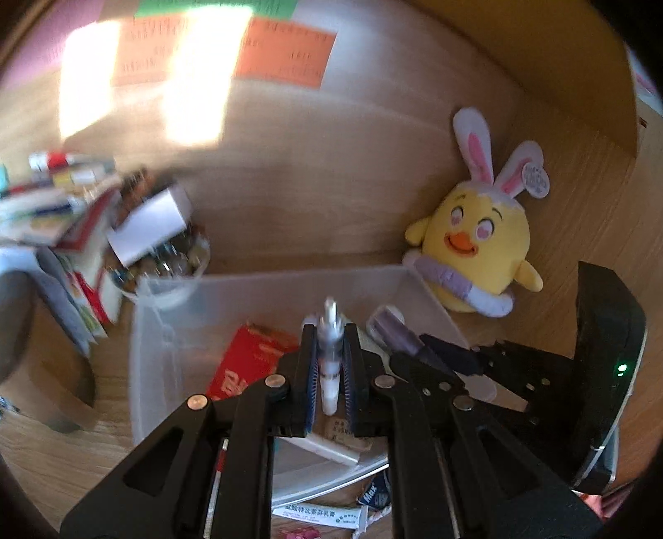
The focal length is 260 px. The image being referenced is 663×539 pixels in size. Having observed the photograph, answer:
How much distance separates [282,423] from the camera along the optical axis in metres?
0.062

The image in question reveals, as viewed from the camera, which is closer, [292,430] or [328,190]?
[292,430]

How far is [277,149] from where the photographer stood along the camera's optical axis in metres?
0.236

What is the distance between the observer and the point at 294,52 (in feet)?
0.552

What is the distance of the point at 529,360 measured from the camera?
132 millimetres

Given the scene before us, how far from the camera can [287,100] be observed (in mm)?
203

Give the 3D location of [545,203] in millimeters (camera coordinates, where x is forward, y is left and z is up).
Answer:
(264, -312, 94)

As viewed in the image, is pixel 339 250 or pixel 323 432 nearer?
pixel 323 432

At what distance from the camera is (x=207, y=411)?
0.061 m

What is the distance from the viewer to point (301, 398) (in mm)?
72

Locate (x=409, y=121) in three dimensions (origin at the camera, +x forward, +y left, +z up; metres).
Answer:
(0.256, -0.092, 0.174)

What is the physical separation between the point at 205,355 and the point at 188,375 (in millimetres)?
26

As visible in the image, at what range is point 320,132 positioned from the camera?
23.8 centimetres

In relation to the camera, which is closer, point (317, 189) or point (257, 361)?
point (257, 361)

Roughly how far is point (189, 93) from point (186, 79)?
1.5 centimetres

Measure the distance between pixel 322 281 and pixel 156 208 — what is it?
6.03 inches

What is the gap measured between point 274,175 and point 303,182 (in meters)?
0.035

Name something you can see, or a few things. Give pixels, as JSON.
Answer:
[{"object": "tube", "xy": [319, 514]}]
